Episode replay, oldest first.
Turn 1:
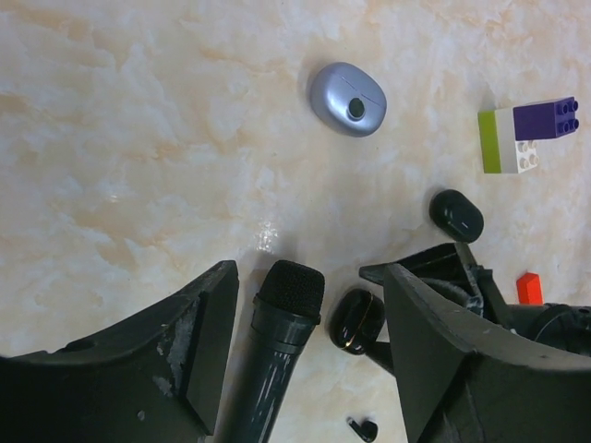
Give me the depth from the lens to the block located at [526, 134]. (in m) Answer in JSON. {"estimate_m": 0.363}
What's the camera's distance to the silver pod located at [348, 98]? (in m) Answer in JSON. {"estimate_m": 0.293}
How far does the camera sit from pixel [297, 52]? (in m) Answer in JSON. {"estimate_m": 0.300}
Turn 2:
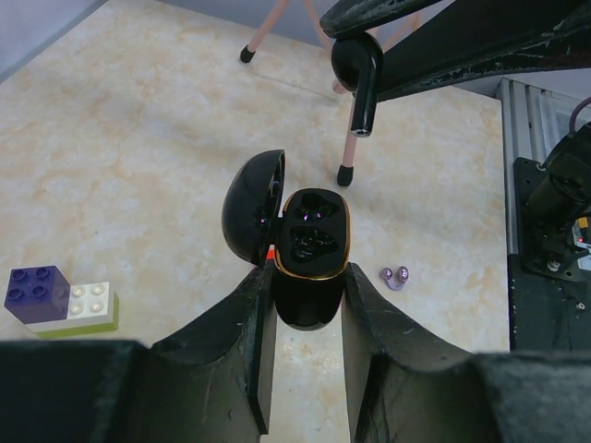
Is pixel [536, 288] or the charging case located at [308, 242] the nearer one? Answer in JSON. {"estimate": "charging case located at [308, 242]"}
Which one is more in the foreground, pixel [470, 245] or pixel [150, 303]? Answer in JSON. {"estimate": "pixel [150, 303]"}
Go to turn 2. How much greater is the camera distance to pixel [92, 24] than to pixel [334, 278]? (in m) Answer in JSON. {"estimate_m": 0.541}
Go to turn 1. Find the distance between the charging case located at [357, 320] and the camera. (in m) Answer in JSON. {"estimate_m": 0.322}
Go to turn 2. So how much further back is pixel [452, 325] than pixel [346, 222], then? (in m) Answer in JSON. {"estimate_m": 0.287}
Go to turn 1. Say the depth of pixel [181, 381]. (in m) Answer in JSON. {"estimate_m": 0.087}
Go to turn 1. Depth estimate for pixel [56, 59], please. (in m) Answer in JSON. {"estimate_m": 0.230}
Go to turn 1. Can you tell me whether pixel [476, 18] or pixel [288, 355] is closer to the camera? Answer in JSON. {"estimate": "pixel [288, 355]"}
